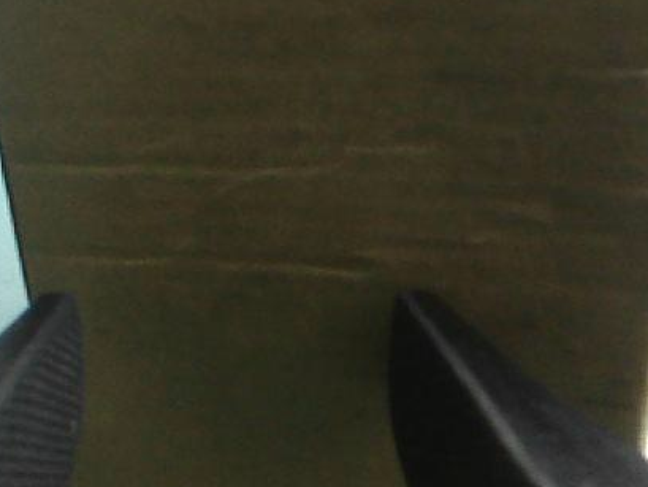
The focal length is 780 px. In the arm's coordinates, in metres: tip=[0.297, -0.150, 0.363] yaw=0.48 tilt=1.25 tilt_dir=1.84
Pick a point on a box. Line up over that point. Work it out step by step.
Box: at (338, 42)
Spot straight below the gripper: (119, 471)
Offset right in the picture ≈ -0.009 m (measured parallel to the ground, though from here the point appears right of the landing spot)
Offset up in the picture ≈ 0.025 m
Picture right, in the arm's axes = (cos(yaw), sin(yaw)) = (cos(0.48), sin(0.48)) = (0.887, 0.462)
Picture up, in the arm's axes = (-sin(yaw), cos(yaw)) = (-0.462, 0.887)
Move = offset right · picture right + offset up · picture up = -0.009 · (0.887, 0.462) + 0.025 · (-0.462, 0.887) = (-0.020, 0.018) m
Target = tip + move = (0.297, -0.150) + (-0.020, 0.018) = (0.277, -0.132) m
Length of the move = √((-0.020)² + 0.018²) = 0.027 m
Already lined up (within 0.02 m)? 0.027 ≥ 0.02, so no
